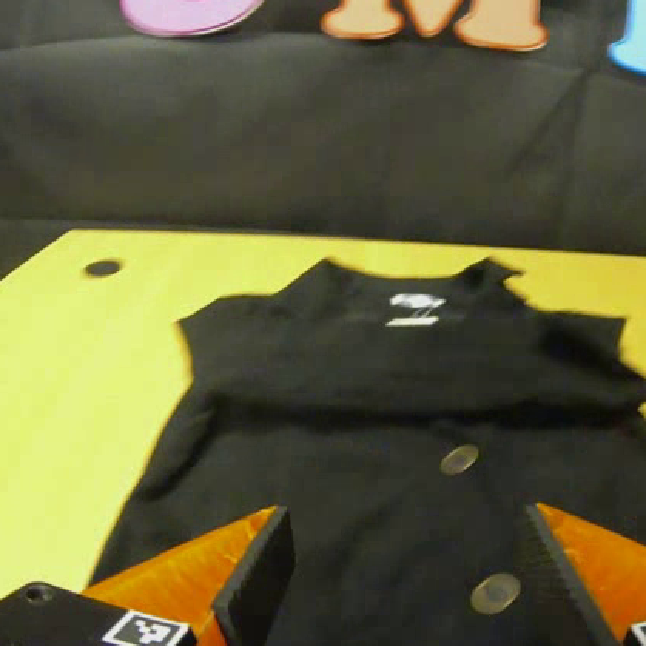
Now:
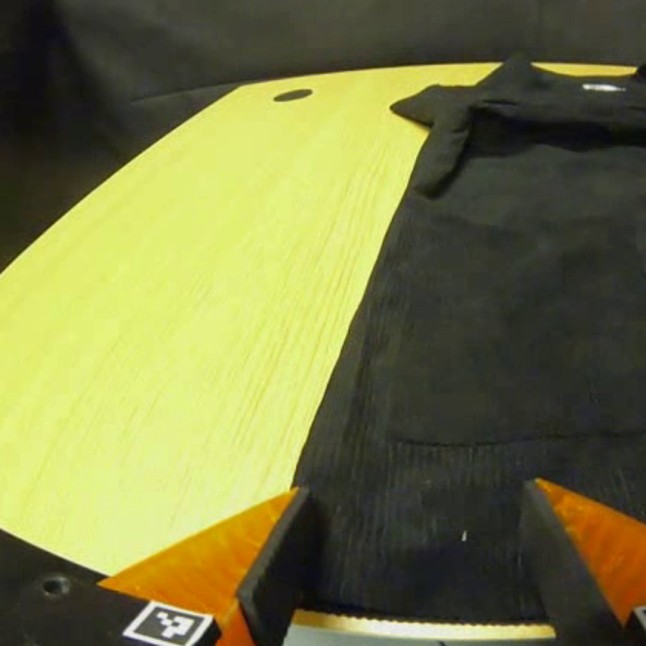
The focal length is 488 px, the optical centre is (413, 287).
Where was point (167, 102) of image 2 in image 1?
[4, 230]
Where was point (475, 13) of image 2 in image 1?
[313, 172]
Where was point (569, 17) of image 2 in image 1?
[413, 180]
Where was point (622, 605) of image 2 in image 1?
on the gripper
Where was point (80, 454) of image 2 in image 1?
out of view
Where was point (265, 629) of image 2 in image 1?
on the gripper
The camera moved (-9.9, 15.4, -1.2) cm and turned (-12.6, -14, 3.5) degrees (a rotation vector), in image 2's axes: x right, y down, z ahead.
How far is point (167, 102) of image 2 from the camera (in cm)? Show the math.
In image 1: (4, 230)
Lens distortion: too large to triangulate
Estimated depth ≈ 77.5 cm
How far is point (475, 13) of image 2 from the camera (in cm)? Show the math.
In image 1: (313, 172)
Lens distortion: too large to triangulate
Estimated depth ≈ 64.7 cm
